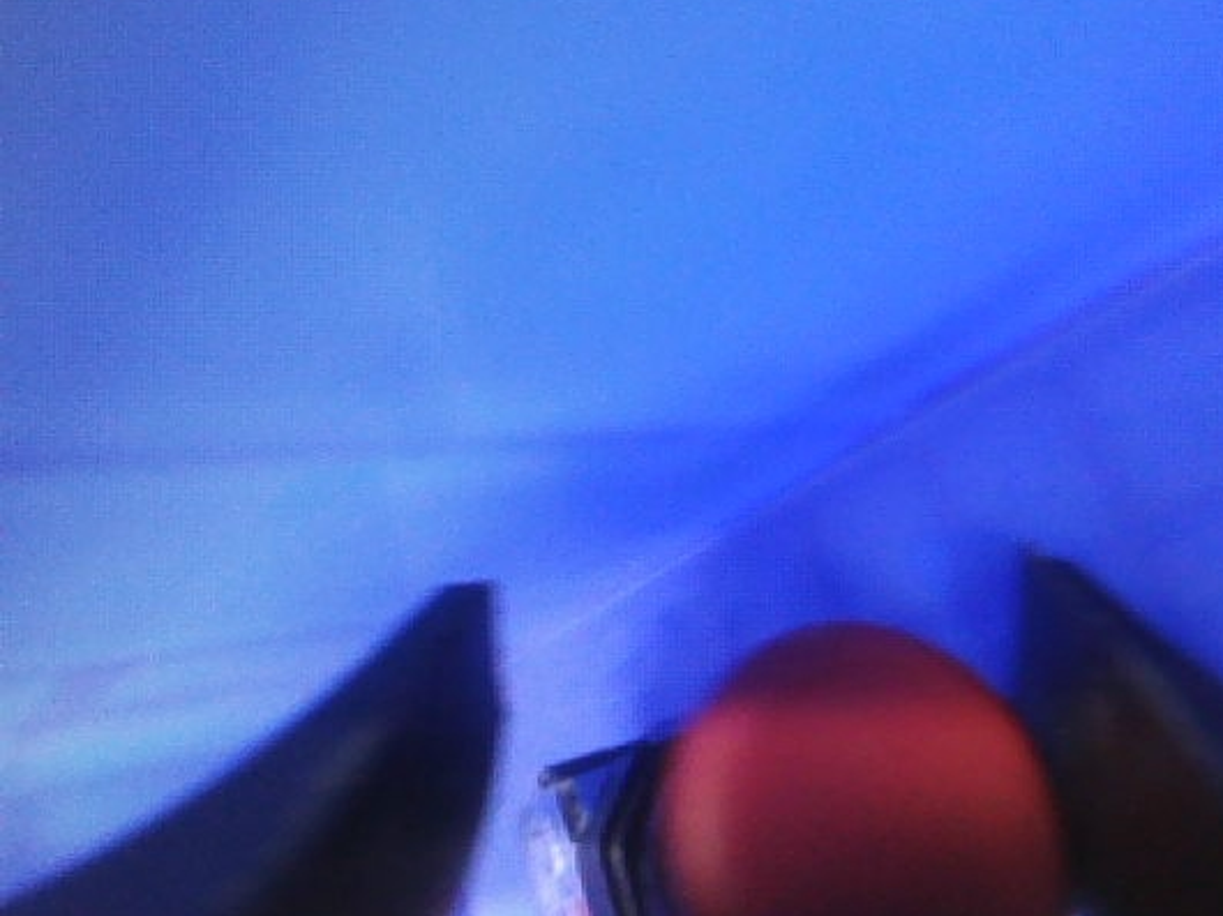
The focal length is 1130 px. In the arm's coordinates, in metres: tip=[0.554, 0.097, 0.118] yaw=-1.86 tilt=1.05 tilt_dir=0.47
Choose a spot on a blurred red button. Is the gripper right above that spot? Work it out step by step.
Blurred red button: pixel (854, 774)
Going straight down, the gripper lands at: (764, 657)
Error right in the picture ≈ 0.014 m
Error up in the picture ≈ -0.012 m
Picture right, in the arm's axes = (cos(yaw), sin(yaw)) = (cos(-1.86), sin(-1.86)) = (-0.285, -0.958)
Picture up, in the arm's axes = (-sin(yaw), cos(yaw)) = (0.958, -0.285)
Move = error right × picture right + error up × picture up = 0.014 × (-0.285, -0.958) + (-0.012) × (0.958, -0.285) = (-0.015, -0.010) m
Target = tip + move = (0.554, 0.097) + (-0.015, -0.010) = (0.539, 0.087) m
Distance to move = √((-0.015)² + (-0.010)²) = 0.018 m
Lined up (within 0.02 m)? 0.018 < 0.02, so yes
